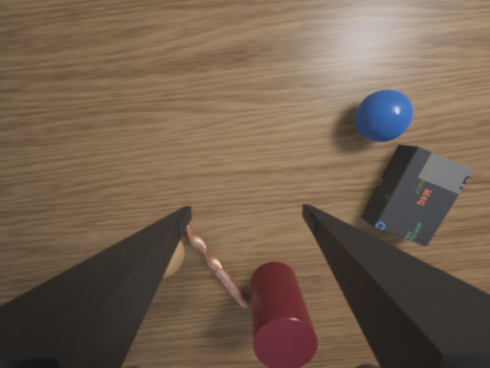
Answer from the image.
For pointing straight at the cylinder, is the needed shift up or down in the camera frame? down
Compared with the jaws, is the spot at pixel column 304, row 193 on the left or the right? right
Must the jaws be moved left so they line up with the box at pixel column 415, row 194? No
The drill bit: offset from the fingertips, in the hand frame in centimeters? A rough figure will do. 3 to the left, 10 down and 9 forward
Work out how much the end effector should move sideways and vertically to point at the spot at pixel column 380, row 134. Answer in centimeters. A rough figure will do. 11 to the right and 4 up
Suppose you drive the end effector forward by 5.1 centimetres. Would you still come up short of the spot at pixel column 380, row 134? Yes
